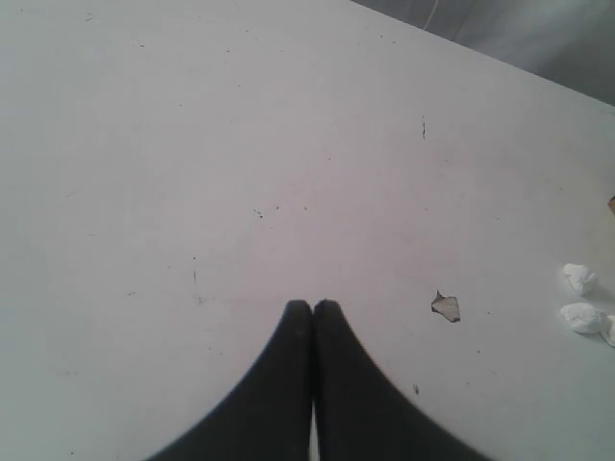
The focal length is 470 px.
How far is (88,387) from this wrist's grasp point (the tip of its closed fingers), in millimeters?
146

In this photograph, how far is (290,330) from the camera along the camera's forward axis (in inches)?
3.86

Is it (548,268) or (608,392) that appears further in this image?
(548,268)

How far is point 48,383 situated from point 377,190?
0.853 ft

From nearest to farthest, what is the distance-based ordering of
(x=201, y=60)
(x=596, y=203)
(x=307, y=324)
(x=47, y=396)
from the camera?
(x=307, y=324)
(x=47, y=396)
(x=201, y=60)
(x=596, y=203)

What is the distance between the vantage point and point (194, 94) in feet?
1.30

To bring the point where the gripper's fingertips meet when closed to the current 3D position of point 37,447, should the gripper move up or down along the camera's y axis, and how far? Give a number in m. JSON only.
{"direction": "down", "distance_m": 0.065}

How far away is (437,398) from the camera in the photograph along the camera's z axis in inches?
10.51

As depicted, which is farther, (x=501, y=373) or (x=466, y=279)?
(x=466, y=279)

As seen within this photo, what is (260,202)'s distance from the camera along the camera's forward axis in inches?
13.08

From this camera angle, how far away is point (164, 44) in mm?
438

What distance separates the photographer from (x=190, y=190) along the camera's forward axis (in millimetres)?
319

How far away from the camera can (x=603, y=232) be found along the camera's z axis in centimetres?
44.7

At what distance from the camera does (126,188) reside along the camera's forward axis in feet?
0.99

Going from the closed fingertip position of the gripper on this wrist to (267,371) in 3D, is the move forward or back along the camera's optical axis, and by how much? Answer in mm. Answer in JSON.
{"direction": "back", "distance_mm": 36}

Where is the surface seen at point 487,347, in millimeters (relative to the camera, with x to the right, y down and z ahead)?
(116, 88, 304)

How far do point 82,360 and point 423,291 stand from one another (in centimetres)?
20.8

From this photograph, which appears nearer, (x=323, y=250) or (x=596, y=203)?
(x=323, y=250)

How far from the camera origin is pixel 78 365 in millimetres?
221

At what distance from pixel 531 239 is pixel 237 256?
0.847 feet

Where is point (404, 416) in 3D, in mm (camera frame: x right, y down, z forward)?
(14, 30, 70)

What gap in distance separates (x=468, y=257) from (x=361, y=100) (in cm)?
20.0

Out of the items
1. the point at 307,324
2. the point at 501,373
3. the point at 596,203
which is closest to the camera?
the point at 307,324

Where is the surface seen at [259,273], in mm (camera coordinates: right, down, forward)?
(-28, 39, 289)

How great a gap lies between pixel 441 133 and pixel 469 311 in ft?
0.72

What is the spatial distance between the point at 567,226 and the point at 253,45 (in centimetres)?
35.0

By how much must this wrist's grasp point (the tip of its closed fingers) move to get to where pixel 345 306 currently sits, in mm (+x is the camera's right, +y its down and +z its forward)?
(22, 28, 171)
